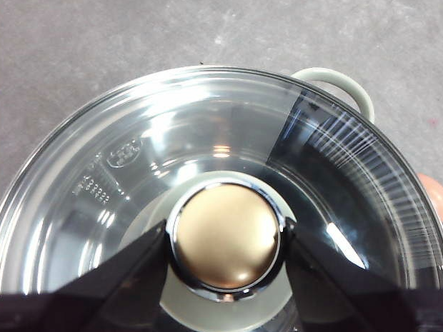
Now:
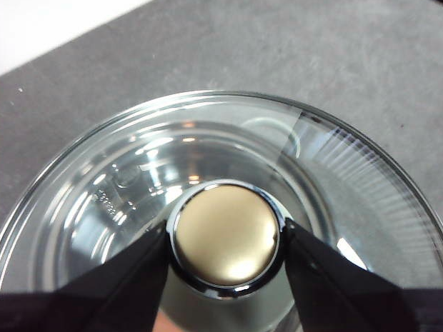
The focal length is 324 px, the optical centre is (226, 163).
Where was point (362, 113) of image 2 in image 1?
[421, 61]
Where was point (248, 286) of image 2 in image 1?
moved
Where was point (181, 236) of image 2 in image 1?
moved
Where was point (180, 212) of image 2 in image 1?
moved
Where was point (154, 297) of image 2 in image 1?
on the gripper
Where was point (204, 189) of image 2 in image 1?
moved
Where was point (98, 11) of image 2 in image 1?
out of view
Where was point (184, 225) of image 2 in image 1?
moved
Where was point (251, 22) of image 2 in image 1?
out of view
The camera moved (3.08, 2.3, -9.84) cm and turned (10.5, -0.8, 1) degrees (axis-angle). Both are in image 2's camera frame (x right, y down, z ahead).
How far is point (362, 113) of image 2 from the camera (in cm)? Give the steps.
In image 1: (421, 61)
Lens distortion: small
Without the rotation = (421, 61) rotated by (-10.5, 0.8, -1) degrees = (418, 120)
Parallax in x = 418 − 362 = 56 px
Pixels from centre = 418 − 226 = 192 px
Depth = (focal length × move right − pixels from centre × move ahead) ÷ parallax = (324 × 3.08 − 192 × (-9.84)) ÷ 56 = (997.92 − (-1889.28)) ÷ 56 = 2887.2 ÷ 56 = 51.6 cm
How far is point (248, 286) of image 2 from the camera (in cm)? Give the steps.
In image 1: it moved, so can't triangulate
Depth ≈ 10.7 cm
